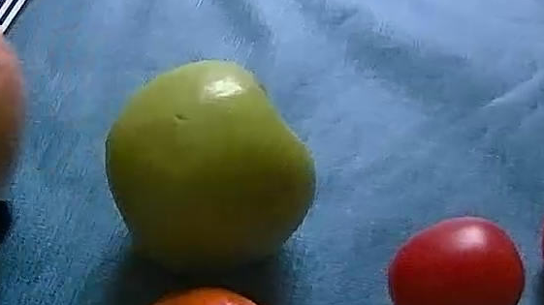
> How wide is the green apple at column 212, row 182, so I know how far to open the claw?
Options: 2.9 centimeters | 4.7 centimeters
4.7 centimeters
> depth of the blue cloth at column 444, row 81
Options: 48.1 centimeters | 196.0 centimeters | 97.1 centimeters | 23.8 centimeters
23.8 centimeters
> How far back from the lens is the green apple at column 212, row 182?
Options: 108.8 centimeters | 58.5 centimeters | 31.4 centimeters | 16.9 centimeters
16.9 centimeters
